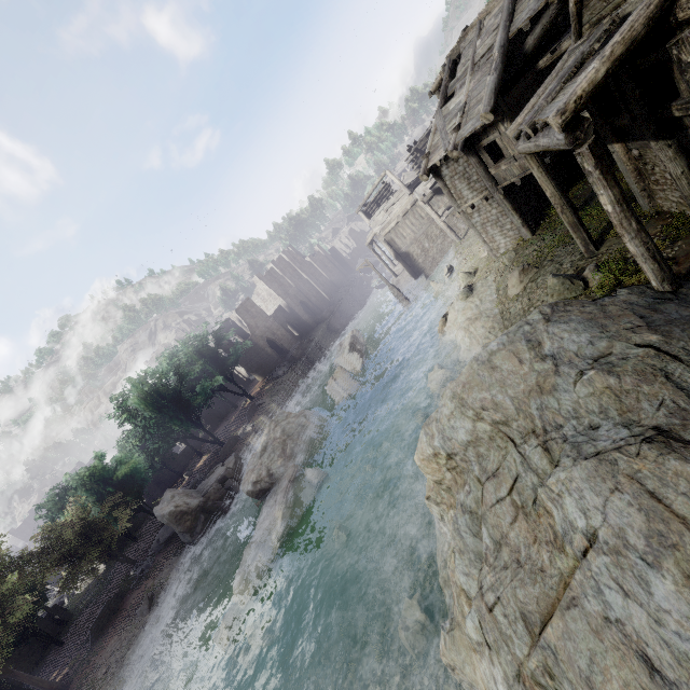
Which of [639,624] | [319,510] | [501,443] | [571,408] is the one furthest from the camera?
[319,510]

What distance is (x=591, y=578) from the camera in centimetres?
452

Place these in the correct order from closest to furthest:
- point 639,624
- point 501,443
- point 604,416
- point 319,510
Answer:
point 639,624 → point 604,416 → point 501,443 → point 319,510

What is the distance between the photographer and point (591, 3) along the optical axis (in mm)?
7734

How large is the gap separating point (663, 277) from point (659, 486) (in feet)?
18.5

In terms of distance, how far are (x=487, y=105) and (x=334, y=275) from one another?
2264 inches

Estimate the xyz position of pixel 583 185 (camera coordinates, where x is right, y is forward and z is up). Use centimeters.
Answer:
(1153, 1666, 768)

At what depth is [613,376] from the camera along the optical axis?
242 inches

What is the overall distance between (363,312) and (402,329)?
17801 mm

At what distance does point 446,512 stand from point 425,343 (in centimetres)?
1416

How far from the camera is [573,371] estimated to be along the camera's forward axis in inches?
273

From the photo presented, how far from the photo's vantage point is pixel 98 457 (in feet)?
94.0

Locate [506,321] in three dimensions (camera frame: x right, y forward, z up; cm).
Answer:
(691, 1480, 99)

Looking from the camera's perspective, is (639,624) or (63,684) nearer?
(639,624)

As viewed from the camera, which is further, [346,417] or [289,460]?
[346,417]

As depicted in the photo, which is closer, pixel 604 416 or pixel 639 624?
pixel 639 624

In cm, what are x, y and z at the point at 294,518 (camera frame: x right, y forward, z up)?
(-276, 1898, -952)

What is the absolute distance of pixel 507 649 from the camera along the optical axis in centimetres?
514

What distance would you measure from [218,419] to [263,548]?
39380 millimetres

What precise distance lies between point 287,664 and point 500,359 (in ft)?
43.8

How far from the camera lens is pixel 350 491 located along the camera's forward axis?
17719mm

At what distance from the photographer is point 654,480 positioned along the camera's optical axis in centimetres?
457

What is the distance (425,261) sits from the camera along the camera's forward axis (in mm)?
34406
